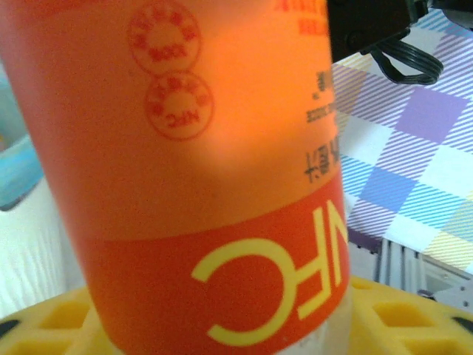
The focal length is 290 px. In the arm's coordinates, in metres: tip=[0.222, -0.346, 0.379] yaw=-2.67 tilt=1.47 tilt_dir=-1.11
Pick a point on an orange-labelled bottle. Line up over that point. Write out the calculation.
Orange-labelled bottle: at (179, 116)
Going straight down, the gripper lands at: (234, 288)
Gap right in the picture ≈ -0.018 m
Gap up in the picture ≈ -0.020 m (measured parallel to the ground, though from here the point appears above the landing spot)
Picture right, in the arm's axes = (cos(yaw), sin(yaw)) = (cos(-2.67), sin(-2.67)) = (-0.891, -0.454)
Picture up, in the arm's axes = (-sin(yaw), cos(yaw)) = (0.454, -0.891)
Move = gap right * picture right + gap up * picture up = -0.018 * (-0.891, -0.454) + (-0.020) * (0.454, -0.891) = (0.007, 0.026) m
Goal = tip + move = (0.222, -0.346) + (0.007, 0.026) = (0.229, -0.320) m
Distance to move = sqrt(0.007^2 + 0.026^2) = 0.027 m
Lined up before the move (within 0.02 m)? 0.027 >= 0.02, so no
